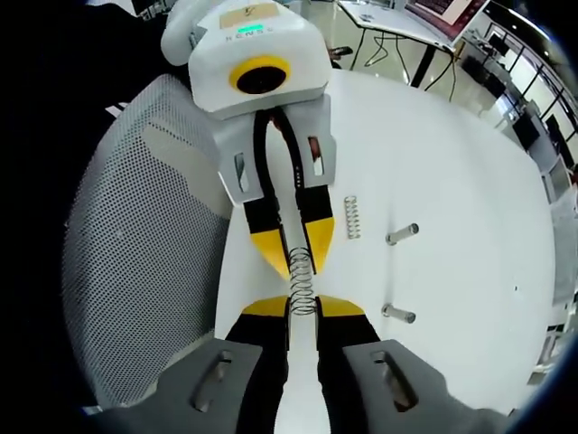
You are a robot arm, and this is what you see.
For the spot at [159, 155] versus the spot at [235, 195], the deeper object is the spot at [159, 155].
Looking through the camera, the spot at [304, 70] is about 70 mm away.
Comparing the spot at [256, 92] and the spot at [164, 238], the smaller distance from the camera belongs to the spot at [256, 92].
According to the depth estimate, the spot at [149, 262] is 156 mm from the camera.
